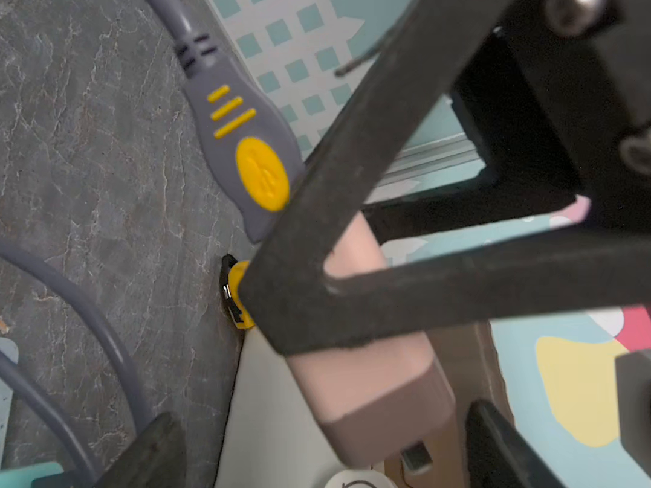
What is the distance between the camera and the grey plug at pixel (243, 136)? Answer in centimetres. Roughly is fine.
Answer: 8
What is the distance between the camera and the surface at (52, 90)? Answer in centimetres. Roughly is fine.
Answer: 26
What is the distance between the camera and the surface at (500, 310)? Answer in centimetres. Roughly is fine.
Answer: 6
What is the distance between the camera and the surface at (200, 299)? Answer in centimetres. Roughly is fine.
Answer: 36
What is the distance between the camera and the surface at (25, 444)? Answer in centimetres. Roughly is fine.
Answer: 21
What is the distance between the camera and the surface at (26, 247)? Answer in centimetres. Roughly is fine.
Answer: 23
